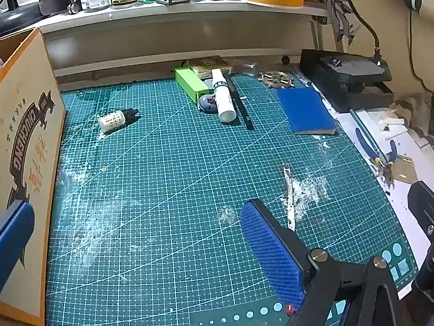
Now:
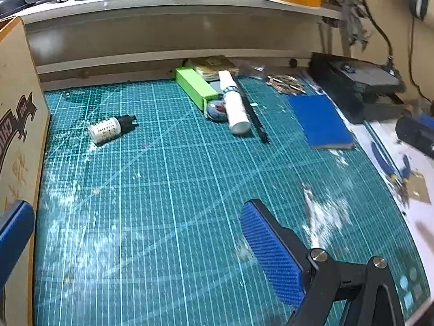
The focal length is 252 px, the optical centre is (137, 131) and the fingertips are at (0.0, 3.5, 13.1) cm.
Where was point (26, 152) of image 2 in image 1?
[46, 138]
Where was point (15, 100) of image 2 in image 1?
[37, 96]
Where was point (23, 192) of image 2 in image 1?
[44, 168]
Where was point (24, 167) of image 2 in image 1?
[45, 149]
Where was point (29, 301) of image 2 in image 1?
[44, 258]
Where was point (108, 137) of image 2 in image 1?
[115, 127]
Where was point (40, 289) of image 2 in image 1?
[54, 247]
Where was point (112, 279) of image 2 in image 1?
[114, 237]
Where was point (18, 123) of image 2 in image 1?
[40, 113]
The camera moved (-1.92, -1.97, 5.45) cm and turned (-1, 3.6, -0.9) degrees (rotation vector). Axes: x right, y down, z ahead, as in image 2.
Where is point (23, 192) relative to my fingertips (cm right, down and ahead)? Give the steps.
Same point in image 1: (44, 168)
Lens distortion: too large to triangulate
Estimated depth ≈ 20.9 cm
Right of the camera ≈ -10.5 cm
Down from the camera ≈ 5.5 cm
Offset = (right, down, depth) − fingertips = (-10.5, 5.5, 20.9) − (0.0, 3.5, 13.1) = (-10.5, 2.0, 7.8) cm
Between the fingers? no
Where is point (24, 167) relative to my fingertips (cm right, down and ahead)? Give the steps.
Same point in image 1: (45, 149)
Lens distortion: noticeable, but triangulation still works here
Corrected for the turn = (45, 149) rotated by (1, -3.6, 0.9) degrees = (26, 143)
Disparity in y = 143 − 167 = -24 px
Pixels from centre = 143 − 131 = 12 px
Depth = (focal length × move down − pixels from centre × move ahead) / disparity = (252 × (-1.97) − 12 × 5.45) / (-24) = (-496.44 − 65.4) / (-24) = -561.84 / (-24) = 23.4 cm
Right of the camera ≈ -11.4 cm
Down from the camera ≈ 3.6 cm
Offset = (right, down, depth) − fingertips = (-11.4, 3.6, 23.4) − (0.0, 3.5, 13.1) = (-11.4, 0.1, 10.3) cm
Between the fingers? no
